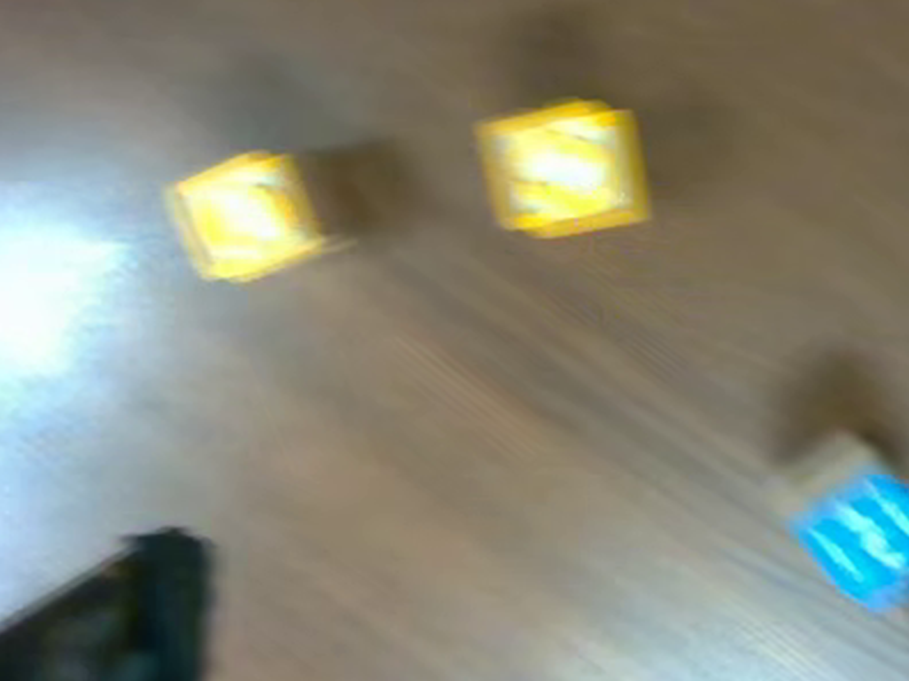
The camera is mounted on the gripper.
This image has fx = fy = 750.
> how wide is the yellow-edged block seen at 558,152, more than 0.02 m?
Yes.
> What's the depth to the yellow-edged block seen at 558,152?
Approx. 0.201 m.
